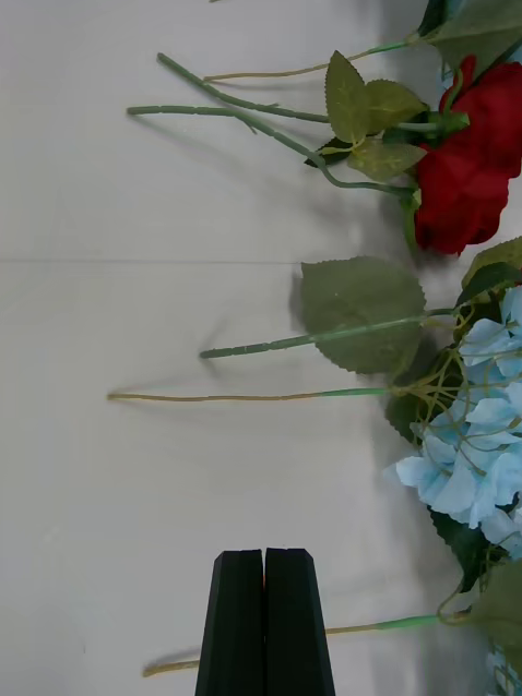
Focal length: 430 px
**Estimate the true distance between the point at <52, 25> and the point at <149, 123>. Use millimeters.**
About 119 mm.

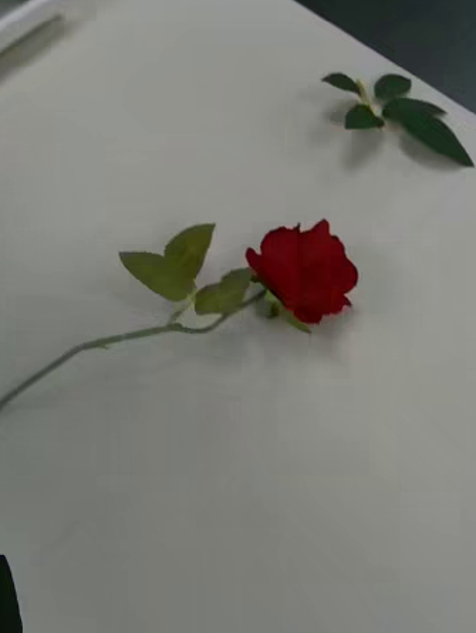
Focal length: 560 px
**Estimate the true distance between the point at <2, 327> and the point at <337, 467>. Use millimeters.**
About 296 mm.

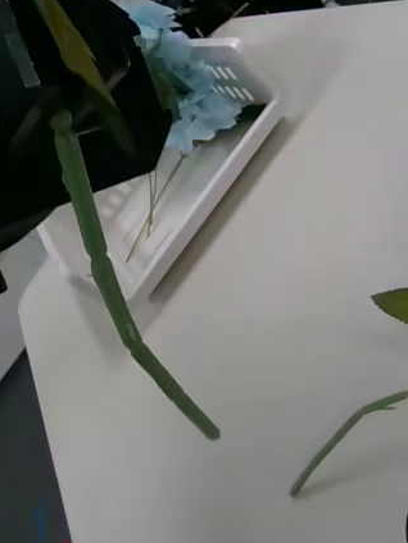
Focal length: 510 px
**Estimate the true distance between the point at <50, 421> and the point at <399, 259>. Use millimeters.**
About 508 mm.

